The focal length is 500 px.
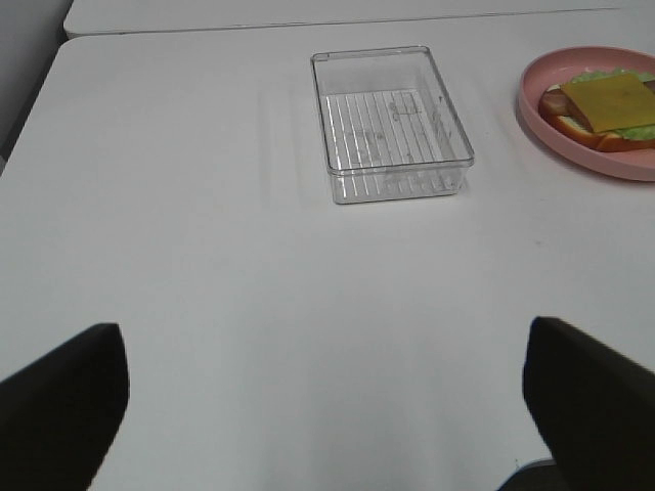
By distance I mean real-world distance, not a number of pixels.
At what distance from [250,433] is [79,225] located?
0.254 meters

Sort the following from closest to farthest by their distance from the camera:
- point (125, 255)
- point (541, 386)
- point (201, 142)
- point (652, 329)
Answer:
point (541, 386) → point (652, 329) → point (125, 255) → point (201, 142)

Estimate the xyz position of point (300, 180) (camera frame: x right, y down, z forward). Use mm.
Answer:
(-25, -42, 502)

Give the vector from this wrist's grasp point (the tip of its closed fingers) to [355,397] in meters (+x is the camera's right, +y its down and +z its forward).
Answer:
(0.021, 0.092, 0.238)

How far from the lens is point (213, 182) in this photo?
50.0 cm

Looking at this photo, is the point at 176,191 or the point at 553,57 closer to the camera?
the point at 176,191

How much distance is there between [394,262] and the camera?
1.432 feet

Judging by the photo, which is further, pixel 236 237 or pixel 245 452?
pixel 236 237

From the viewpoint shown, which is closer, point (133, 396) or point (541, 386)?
point (541, 386)

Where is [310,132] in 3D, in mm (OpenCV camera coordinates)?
(-16, -99, 550)

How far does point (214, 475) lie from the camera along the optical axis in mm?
328

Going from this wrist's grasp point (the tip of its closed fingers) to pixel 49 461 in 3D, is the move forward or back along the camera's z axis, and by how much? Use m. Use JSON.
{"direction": "back", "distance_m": 0.032}

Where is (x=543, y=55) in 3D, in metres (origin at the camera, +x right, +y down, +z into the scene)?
(0.250, -0.192, 0.584)

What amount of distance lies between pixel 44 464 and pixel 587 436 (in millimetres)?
99

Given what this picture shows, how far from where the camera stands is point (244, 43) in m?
0.666

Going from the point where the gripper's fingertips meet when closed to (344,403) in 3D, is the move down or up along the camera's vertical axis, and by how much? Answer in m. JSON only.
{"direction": "down", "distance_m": 0.095}

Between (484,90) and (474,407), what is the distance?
382 mm

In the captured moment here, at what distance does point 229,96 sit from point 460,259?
329 mm

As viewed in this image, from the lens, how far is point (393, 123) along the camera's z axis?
0.558 metres

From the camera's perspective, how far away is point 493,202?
0.482 m

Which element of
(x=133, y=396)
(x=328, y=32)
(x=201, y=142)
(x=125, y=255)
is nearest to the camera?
(x=133, y=396)

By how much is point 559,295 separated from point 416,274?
0.115m

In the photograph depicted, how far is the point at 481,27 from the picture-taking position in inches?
27.08

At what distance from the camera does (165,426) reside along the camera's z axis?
13.70 inches

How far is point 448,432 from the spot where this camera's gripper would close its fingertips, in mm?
262

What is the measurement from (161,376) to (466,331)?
0.231 meters

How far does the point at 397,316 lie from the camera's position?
40.1 cm
